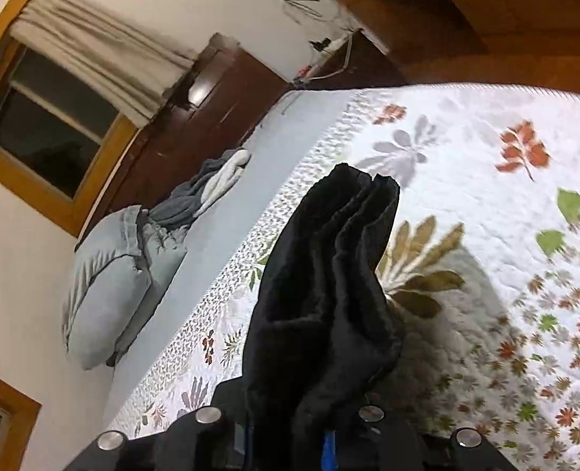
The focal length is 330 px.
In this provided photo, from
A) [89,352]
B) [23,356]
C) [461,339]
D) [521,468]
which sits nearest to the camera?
[521,468]

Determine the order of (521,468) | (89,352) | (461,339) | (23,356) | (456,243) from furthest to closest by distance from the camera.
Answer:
1. (23,356)
2. (89,352)
3. (456,243)
4. (461,339)
5. (521,468)

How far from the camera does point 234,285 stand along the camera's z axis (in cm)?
75.6

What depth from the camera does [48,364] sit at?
1653 mm

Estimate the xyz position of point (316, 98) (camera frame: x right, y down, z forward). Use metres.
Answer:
(0.105, -0.551, 1.214)

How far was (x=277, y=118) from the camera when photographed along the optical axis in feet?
5.009

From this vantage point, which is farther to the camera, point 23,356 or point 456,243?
point 23,356

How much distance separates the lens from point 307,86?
169.6cm

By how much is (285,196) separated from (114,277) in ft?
3.163

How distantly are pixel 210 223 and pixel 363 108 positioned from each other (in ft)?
2.845

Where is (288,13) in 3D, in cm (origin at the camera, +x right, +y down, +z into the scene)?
(-0.3, -152.2, 183.6)

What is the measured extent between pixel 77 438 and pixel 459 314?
2201 mm

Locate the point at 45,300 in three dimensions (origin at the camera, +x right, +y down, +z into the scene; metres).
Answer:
(-1.996, 0.469, 2.042)

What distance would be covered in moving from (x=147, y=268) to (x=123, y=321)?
0.282 meters

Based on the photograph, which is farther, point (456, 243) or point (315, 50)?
point (315, 50)

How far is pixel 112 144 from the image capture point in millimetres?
1967

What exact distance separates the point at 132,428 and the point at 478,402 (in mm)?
1008

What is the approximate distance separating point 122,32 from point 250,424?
2.284 meters

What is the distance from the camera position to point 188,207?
159.3 centimetres

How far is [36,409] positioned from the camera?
4.343 ft

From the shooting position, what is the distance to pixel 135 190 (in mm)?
2005

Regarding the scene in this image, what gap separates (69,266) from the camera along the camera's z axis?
2.141 m

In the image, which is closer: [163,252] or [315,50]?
[163,252]
